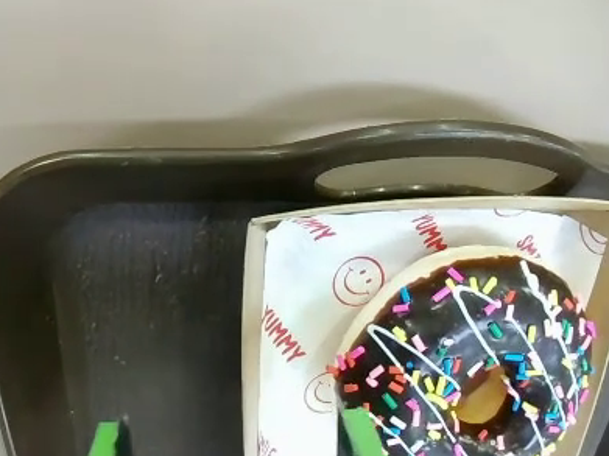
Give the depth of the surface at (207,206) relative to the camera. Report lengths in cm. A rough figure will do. Around 18 centimetres
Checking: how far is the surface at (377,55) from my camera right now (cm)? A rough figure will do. Around 18 centimetres
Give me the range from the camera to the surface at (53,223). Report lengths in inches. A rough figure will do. Around 6 inches
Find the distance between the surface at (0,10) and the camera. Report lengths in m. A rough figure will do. Around 0.15 metres
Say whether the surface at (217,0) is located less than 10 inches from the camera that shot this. Yes
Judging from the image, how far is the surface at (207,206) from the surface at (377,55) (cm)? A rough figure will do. Around 7 centimetres
